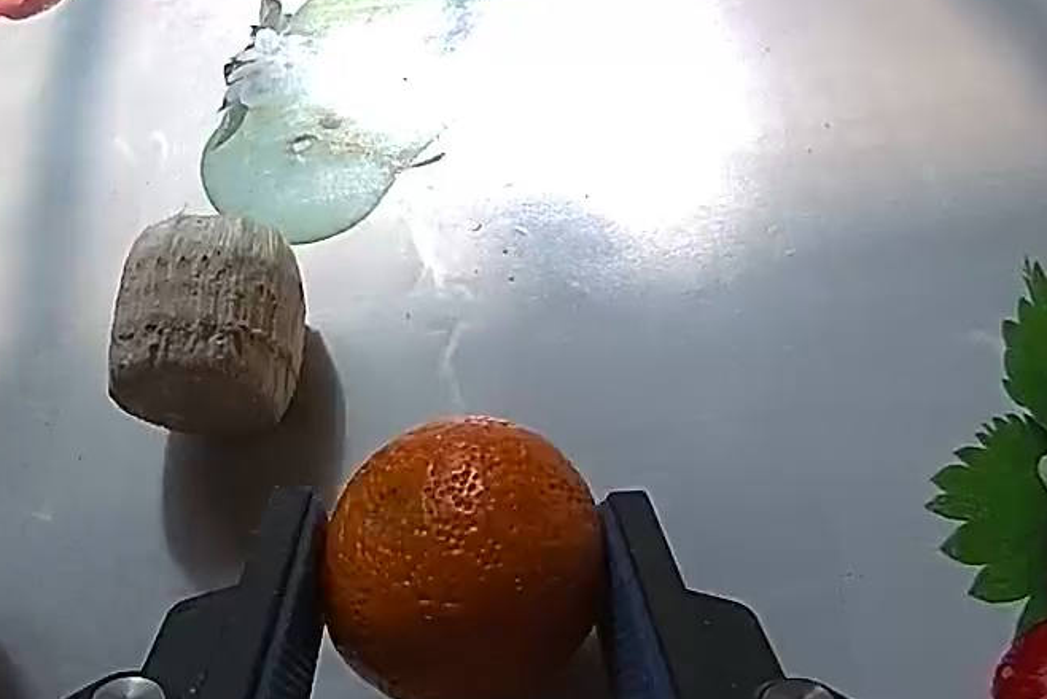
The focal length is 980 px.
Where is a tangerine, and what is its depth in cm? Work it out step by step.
Location: (460, 543)
Edges: (323, 564), (603, 564)
Apparent span = 603 - 323 = 280 px
Actual span ≈ 3.2 cm
Depth = focal length * actual span / apparent span = 980 * 3.2 / 280 = 11.2 cm
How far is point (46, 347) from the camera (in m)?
0.194
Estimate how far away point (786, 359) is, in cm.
14.0
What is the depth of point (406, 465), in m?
0.113
